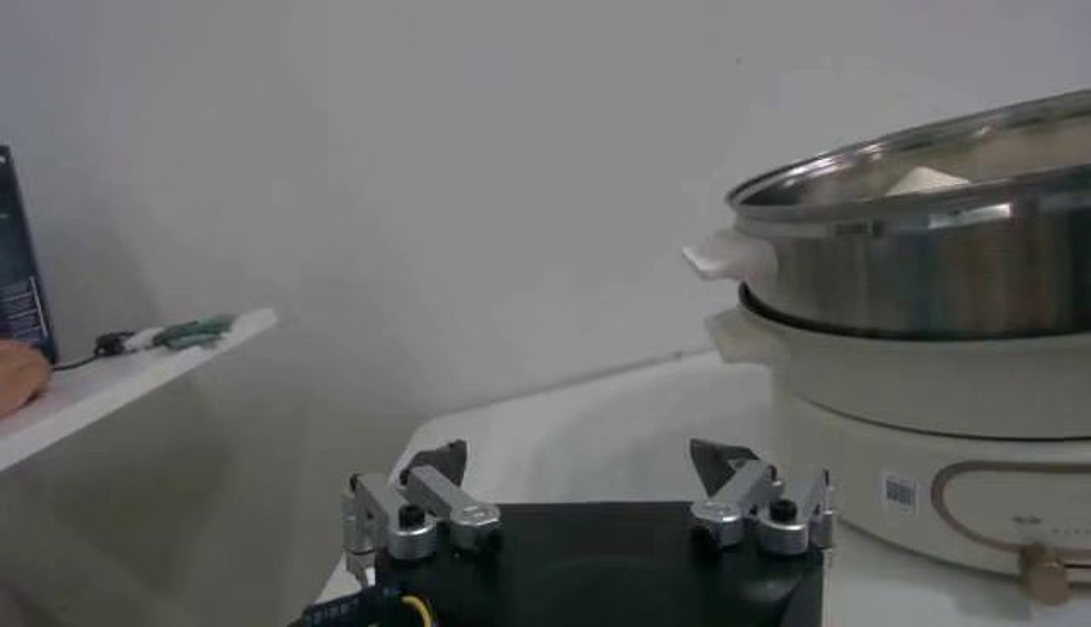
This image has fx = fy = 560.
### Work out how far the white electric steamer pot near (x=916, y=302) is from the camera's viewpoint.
Approx. 27.4 cm

